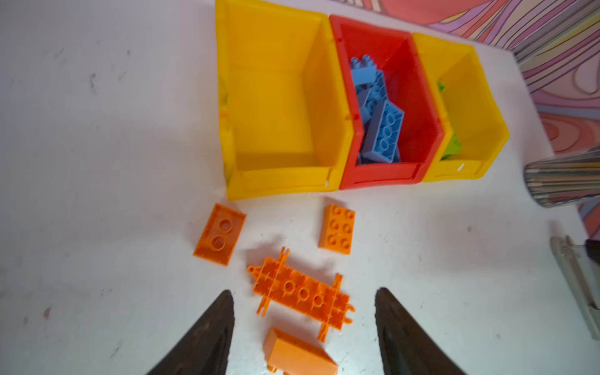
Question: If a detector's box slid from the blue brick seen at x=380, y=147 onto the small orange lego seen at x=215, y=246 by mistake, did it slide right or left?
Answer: left

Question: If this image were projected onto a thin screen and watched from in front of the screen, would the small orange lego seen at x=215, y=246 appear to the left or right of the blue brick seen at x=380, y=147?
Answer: left

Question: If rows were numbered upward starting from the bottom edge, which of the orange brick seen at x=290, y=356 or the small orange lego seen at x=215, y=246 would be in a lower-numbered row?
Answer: the orange brick

